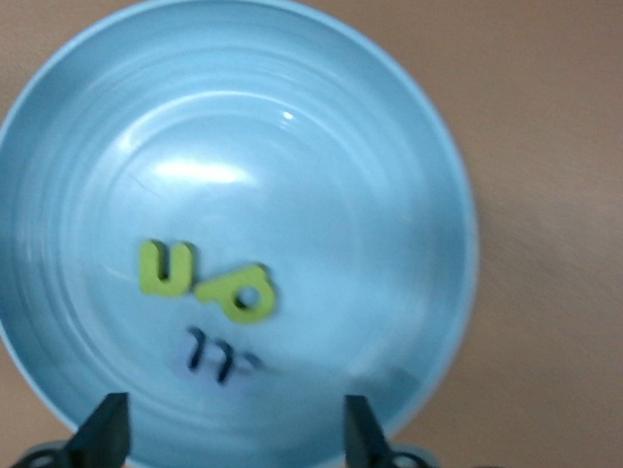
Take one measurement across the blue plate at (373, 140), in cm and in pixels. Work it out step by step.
Actual size ≈ 19.6 cm
Edges: (14, 105), (444, 374)
Size in the image = √((444 − 14)² + (374 − 105)²) = 507 px
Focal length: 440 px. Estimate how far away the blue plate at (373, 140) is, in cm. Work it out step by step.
Distance from the camera = focal length × actual size ÷ size in the image = 440 × 19.6 ÷ 507 = 17.0 cm
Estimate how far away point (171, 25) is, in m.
0.17
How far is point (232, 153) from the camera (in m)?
0.19
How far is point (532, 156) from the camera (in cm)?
18.2
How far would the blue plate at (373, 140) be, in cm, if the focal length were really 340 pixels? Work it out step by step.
Distance from the camera = focal length × actual size ÷ size in the image = 340 × 19.6 ÷ 507 = 13.1 cm
